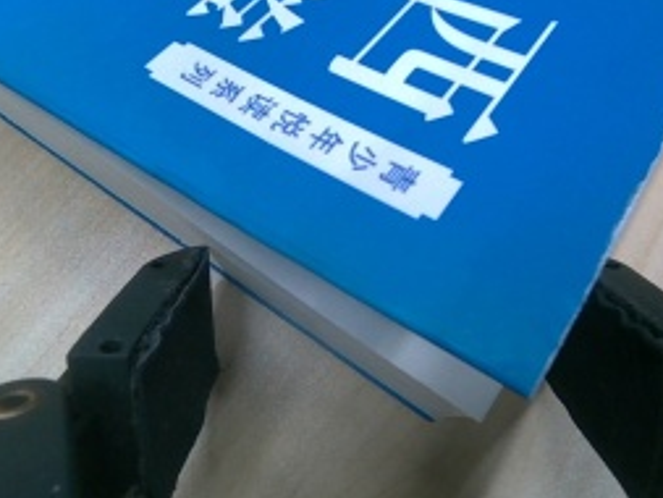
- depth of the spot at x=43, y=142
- That's 120 millimeters.
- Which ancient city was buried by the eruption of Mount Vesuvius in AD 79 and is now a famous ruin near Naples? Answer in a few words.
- Pompeii
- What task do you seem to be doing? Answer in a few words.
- Grasping a book
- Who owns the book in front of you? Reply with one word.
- Unknown
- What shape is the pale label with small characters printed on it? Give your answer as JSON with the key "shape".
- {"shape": "rectangle with notched corners"}
